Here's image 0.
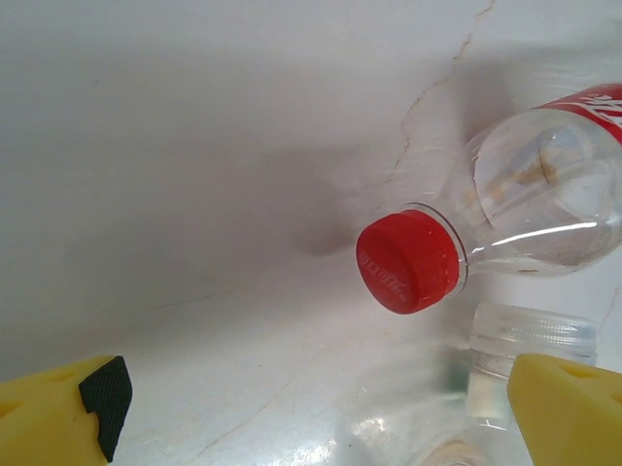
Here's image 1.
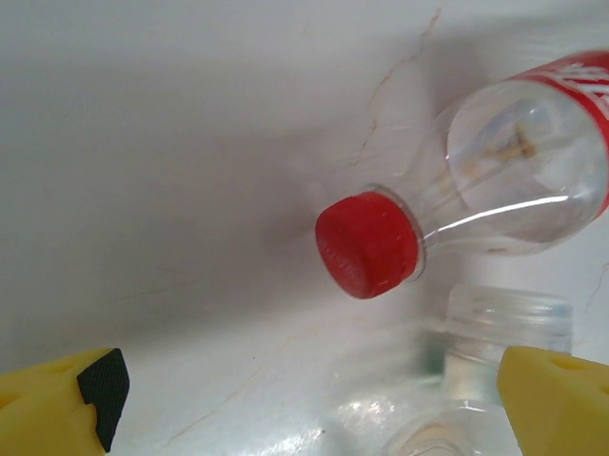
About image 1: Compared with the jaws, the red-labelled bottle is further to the right in the image.
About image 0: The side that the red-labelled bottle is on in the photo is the right.
